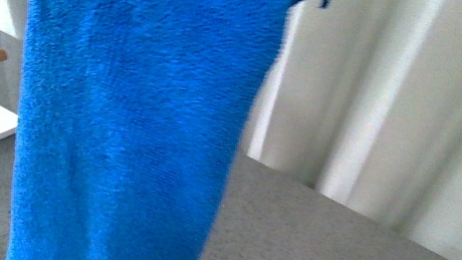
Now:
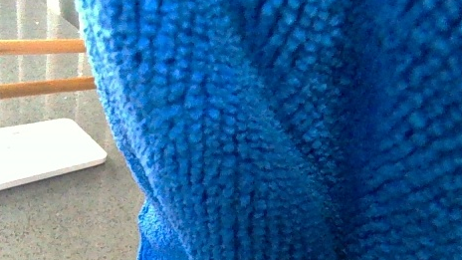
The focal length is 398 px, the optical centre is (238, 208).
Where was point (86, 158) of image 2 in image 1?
[6, 127]
